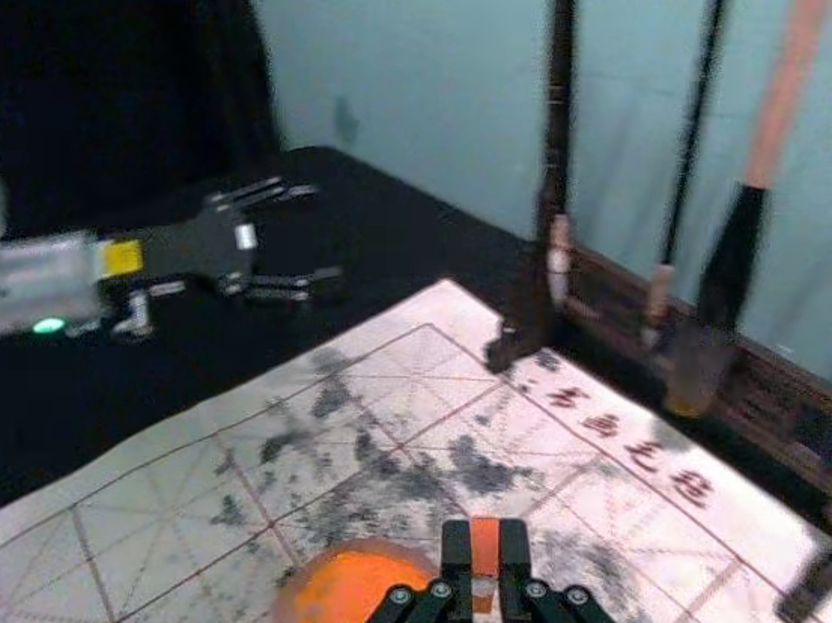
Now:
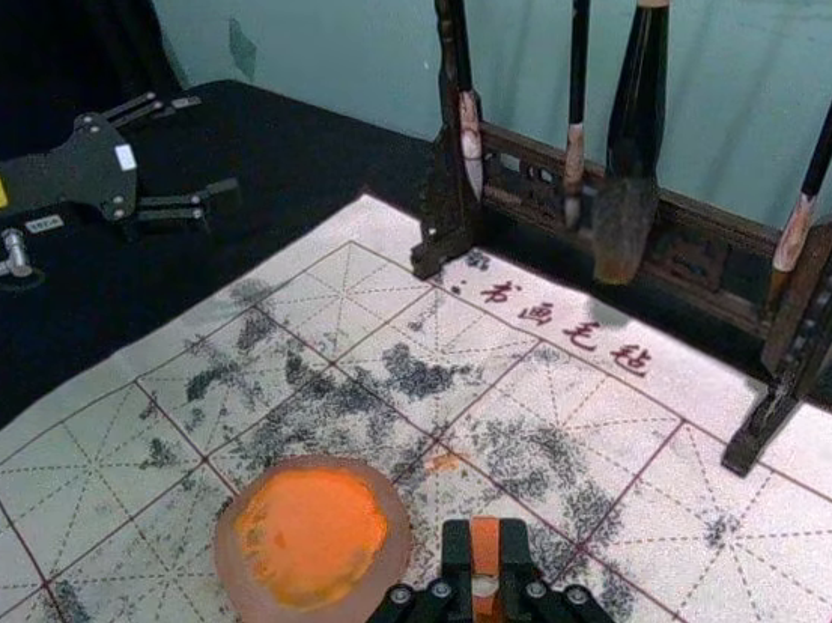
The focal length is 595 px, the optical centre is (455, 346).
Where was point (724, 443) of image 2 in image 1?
[781, 592]
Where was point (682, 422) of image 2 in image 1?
[739, 562]
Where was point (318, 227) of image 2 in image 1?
[398, 306]
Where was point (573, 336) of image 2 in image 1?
[635, 454]
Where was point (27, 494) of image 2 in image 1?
[107, 531]
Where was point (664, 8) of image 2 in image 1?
[765, 189]
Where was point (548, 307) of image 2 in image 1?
[612, 420]
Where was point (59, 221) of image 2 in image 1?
[181, 287]
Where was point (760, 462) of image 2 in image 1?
[817, 620]
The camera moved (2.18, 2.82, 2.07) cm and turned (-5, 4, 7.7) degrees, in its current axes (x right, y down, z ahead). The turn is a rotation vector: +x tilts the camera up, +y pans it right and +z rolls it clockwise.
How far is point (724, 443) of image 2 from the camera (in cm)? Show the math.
Same point in image 1: (781, 592)
Lens distortion: small
With the camera's turn undone = (781, 592) rotated by (5, -4, -7.7) degrees = (745, 486)
Parallax in y = 486 - 443 = 43 px
Pixels from centre = 486 - 346 = 140 px
Depth = (focal length · move down - pixels from centre · move ahead) / parallax = (595 · 2.82 - 140 · 2.07) / 43 = (1677.9 - 289.8) / 43 = 1388.1 / 43 = 32.3 cm
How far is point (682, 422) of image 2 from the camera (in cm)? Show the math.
Same point in image 1: (739, 562)
Lens distortion: small
With the camera's turn undone = (739, 562) rotated by (5, -4, -7.7) degrees = (705, 465)
Parallax in y = 465 - 422 = 43 px
Pixels from centre = 465 - 346 = 119 px
Depth = (focal length · move down - pixels from centre · move ahead) / parallax = (595 · 2.82 - 119 · 2.07) / 43 = (1677.9 - 246.33) / 43 = 1431.57 / 43 = 33.3 cm
